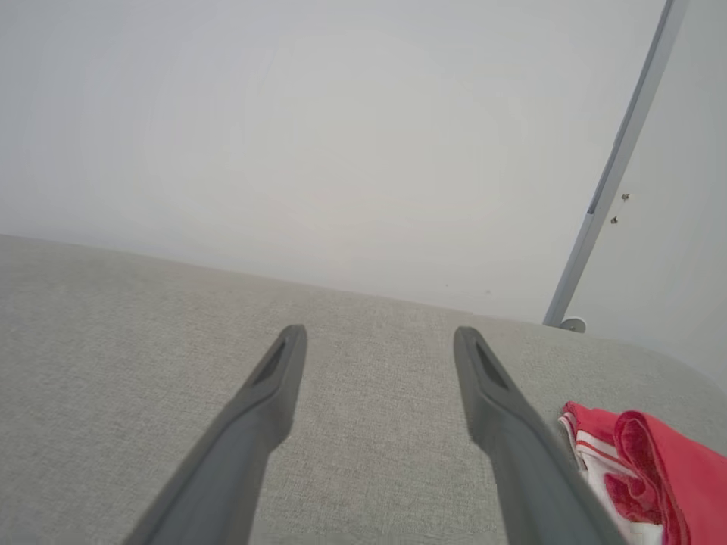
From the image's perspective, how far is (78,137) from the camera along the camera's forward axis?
557 mm

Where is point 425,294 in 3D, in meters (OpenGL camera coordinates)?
(0.100, -0.036, -0.593)

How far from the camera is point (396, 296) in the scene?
0.599 meters

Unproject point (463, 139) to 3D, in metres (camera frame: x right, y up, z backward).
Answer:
(0.133, 0.175, -0.493)

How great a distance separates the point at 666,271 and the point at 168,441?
27.87 inches

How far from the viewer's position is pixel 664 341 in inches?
24.85

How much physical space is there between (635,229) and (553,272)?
5.92 inches

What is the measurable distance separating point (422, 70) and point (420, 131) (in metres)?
0.072

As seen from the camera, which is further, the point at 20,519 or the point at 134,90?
the point at 134,90

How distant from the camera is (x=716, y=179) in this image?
51.8 cm

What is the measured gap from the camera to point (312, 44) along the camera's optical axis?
467 millimetres

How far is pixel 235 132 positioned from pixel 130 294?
269 millimetres

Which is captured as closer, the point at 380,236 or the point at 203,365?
the point at 203,365

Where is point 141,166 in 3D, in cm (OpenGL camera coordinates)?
(-32.9, 15.8, -56.4)

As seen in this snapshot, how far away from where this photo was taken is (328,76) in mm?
481

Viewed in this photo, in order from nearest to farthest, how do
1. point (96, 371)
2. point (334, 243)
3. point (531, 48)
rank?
1. point (96, 371)
2. point (531, 48)
3. point (334, 243)

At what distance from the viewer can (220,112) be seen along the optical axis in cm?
51.9

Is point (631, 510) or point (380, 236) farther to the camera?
point (380, 236)

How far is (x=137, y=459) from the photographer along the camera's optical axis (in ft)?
0.730

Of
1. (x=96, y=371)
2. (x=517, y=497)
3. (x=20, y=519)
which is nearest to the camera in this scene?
(x=517, y=497)

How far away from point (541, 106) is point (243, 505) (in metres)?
0.532

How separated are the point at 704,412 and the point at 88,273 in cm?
62.1

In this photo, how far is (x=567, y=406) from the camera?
0.281 metres
